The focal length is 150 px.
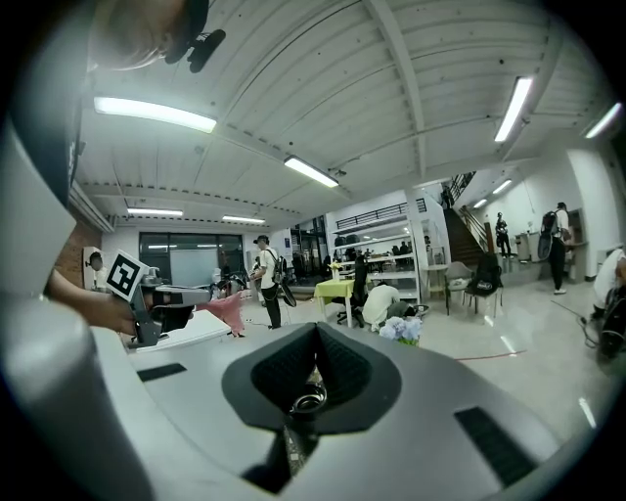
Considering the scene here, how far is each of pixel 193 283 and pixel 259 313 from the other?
2.606 m

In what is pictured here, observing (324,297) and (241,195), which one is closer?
(324,297)

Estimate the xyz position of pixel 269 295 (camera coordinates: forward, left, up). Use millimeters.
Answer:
(2270, 757, -708)

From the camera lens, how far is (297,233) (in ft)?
17.404

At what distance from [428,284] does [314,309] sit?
8.317 ft

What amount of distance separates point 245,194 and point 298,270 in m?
3.170

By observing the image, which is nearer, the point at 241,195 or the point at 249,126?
the point at 249,126

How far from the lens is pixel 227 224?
4.569 metres

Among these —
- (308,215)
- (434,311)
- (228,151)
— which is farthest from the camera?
(308,215)

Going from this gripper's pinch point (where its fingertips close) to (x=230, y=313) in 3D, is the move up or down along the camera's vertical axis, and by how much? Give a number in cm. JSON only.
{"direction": "down", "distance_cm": 76.9}

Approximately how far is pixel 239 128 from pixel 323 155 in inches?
52.64

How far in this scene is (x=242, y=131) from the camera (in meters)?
1.431

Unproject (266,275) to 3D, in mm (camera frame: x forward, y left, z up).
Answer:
(2287, 801, -390)

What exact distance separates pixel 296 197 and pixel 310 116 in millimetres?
2267

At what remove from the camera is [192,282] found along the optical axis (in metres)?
3.805

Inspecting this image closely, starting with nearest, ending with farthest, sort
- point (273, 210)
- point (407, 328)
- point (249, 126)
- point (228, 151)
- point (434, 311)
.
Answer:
point (407, 328) → point (249, 126) → point (228, 151) → point (434, 311) → point (273, 210)

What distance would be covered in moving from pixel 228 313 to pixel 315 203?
137.97 inches

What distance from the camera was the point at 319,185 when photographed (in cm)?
318.0

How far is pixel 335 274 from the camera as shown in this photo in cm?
236.2

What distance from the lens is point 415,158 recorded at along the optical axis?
2.287 m

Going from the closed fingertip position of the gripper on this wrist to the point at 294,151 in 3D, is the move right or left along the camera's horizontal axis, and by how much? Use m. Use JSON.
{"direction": "left", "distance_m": 0.323}

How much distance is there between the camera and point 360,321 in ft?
7.076

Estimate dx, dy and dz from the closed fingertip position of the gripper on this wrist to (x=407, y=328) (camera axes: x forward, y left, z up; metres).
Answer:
(0.250, -0.268, -0.169)

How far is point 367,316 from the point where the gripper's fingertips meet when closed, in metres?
2.070

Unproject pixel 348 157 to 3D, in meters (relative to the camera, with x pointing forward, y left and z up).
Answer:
(2.287, -0.563, 1.643)

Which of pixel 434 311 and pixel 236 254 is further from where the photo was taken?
pixel 236 254

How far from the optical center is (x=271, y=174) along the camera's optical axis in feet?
8.253
